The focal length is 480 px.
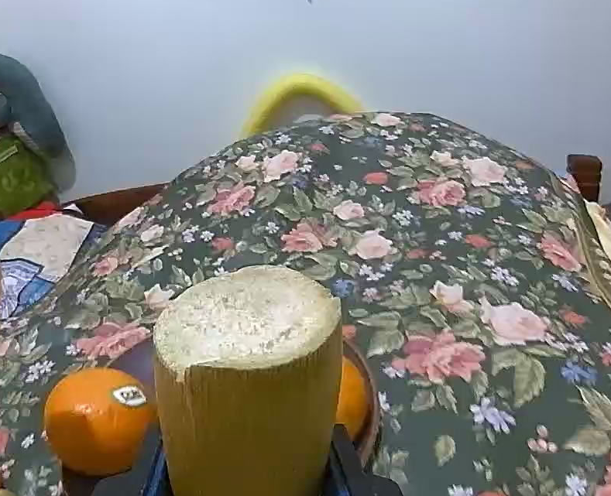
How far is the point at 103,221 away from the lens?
1016mm

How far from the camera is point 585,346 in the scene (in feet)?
0.957

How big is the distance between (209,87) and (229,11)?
0.875 ft

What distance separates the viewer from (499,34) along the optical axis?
4.113 ft

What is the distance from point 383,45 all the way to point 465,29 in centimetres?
25.6

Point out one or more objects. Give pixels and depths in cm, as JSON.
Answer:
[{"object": "stickered orange", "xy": [99, 422], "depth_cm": 22.5}, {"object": "floral bedspread", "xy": [489, 290], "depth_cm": 37.0}]

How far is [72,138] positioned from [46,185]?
21.4 centimetres

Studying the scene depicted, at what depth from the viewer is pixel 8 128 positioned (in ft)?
4.803

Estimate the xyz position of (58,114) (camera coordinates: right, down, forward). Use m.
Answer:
(-0.884, -0.528, 1.559)

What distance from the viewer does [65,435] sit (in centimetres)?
22.4

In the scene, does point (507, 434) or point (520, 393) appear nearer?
point (507, 434)

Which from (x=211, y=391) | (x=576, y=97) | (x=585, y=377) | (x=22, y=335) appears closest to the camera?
(x=211, y=391)

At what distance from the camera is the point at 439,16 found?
1261mm

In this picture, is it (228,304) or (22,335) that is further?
(22,335)

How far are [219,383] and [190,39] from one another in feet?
4.997

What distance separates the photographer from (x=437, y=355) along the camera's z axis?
0.310 metres

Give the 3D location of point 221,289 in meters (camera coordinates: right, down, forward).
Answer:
(-0.016, 0.008, 0.091)

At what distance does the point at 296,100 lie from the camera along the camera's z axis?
143.9 centimetres
